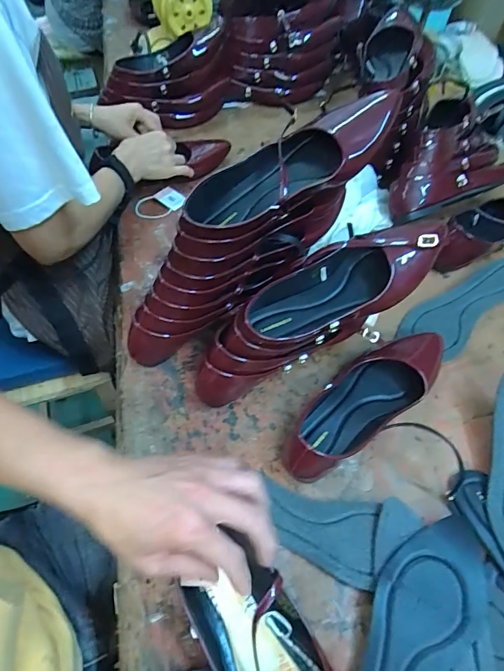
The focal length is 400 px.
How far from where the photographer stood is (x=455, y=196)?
0.676 m

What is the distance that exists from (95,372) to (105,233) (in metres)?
0.242

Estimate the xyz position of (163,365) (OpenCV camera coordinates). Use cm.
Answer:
(-11.8, 3.9, 52.2)

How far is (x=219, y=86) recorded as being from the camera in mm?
862

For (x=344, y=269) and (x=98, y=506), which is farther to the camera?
(x=344, y=269)

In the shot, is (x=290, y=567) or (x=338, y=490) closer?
(x=290, y=567)

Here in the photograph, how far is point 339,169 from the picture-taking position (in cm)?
41.6

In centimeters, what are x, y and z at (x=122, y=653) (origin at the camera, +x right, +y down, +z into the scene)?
(-11.9, 29.1, 35.3)

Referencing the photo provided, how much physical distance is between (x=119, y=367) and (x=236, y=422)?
17.6 cm

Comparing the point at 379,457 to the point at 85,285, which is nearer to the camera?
the point at 379,457

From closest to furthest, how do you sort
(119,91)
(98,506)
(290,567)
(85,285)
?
1. (98,506)
2. (290,567)
3. (85,285)
4. (119,91)

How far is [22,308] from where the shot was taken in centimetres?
59.3

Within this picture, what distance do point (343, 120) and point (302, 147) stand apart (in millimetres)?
51

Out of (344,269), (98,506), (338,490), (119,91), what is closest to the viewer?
(98,506)

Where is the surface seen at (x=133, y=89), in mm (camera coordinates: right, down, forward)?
(-231, -474, 775)

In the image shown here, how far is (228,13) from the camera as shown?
0.980 meters

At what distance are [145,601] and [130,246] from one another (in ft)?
1.636

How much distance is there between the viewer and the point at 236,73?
872 millimetres

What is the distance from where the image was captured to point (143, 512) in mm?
278

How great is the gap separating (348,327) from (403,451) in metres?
0.157

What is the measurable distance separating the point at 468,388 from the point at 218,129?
2.265ft

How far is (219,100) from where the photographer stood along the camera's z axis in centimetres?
87.4

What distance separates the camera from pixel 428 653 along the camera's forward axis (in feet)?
1.151
